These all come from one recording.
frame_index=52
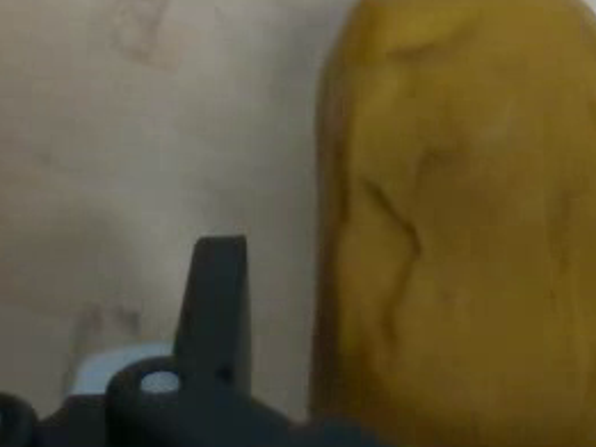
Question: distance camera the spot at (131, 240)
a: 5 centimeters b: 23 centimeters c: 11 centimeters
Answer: b

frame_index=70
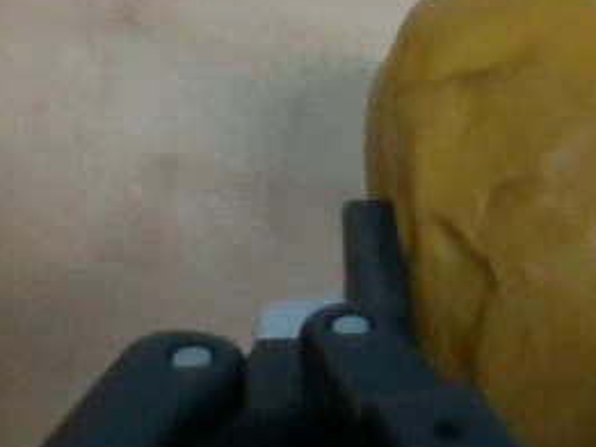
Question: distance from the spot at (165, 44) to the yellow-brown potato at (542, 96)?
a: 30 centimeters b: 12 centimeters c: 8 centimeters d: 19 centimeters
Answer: b

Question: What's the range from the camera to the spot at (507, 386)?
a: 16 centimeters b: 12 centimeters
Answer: a

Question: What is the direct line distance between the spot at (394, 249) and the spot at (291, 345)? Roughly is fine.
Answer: 2 centimeters

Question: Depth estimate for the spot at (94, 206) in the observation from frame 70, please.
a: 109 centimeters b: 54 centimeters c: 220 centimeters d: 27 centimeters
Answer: d

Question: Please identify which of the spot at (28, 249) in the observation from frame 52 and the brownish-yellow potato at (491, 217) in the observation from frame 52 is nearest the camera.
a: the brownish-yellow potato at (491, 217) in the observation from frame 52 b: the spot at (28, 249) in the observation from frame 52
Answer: a

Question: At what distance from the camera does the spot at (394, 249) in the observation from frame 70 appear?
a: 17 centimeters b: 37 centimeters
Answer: a

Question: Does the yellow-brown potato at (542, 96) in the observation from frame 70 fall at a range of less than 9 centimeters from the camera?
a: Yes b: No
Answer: b

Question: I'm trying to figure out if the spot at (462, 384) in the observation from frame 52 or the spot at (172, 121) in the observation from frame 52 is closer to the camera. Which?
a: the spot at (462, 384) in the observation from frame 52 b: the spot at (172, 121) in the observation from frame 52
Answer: a

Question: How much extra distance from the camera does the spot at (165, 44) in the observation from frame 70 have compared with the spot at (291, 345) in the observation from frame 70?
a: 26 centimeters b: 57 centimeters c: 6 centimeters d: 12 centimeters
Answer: d

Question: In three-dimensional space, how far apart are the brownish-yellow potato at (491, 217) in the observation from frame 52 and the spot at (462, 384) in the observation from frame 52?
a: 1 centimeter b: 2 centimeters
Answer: b

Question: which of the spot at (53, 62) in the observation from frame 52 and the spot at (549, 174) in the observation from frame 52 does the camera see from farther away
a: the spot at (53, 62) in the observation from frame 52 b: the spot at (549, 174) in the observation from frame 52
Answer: a

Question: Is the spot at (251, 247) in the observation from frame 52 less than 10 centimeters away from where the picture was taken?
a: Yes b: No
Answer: b

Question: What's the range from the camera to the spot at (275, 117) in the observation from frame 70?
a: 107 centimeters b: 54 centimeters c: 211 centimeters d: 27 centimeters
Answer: d

